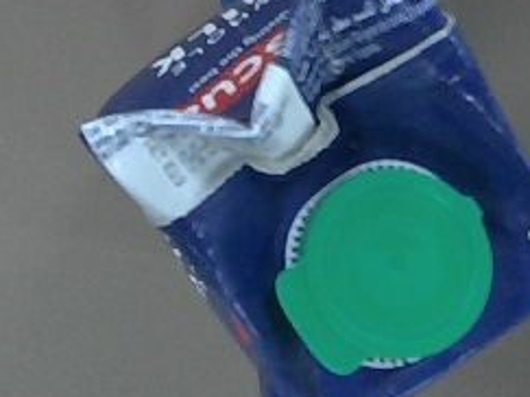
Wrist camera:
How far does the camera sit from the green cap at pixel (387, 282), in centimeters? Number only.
16
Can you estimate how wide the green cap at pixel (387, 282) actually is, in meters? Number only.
0.03
